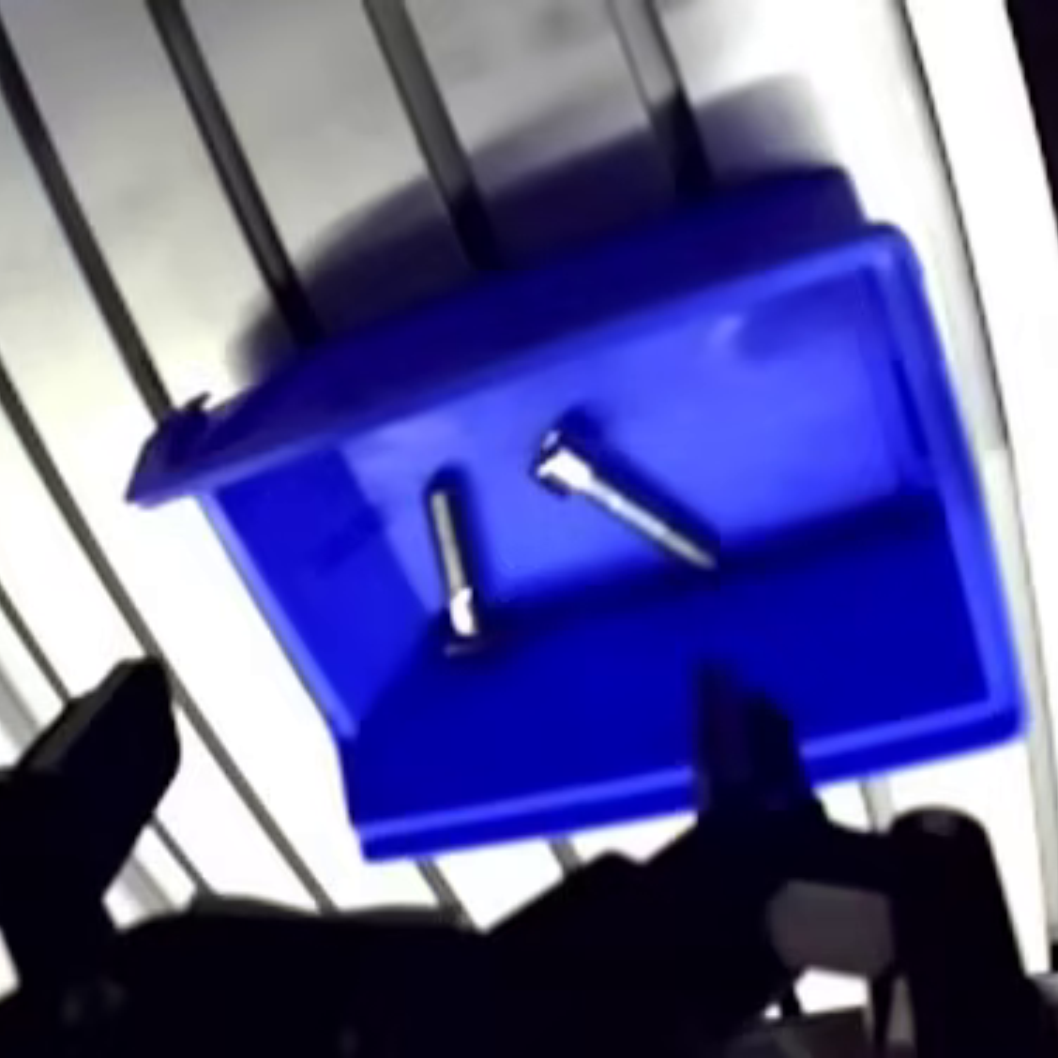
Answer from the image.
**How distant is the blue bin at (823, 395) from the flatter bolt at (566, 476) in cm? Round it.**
6

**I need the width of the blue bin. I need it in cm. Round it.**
11

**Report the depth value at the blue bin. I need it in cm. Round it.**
24

